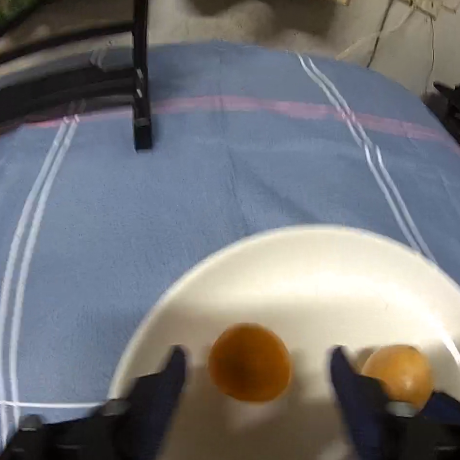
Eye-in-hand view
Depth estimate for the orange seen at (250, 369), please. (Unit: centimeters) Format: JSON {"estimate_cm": 12}
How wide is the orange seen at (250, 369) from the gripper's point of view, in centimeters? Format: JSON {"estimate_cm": 4}
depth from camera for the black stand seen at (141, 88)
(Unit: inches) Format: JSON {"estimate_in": 8}
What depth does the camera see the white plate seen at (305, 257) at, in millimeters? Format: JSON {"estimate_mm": 174}
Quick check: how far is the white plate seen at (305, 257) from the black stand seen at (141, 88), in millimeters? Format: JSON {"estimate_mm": 209}
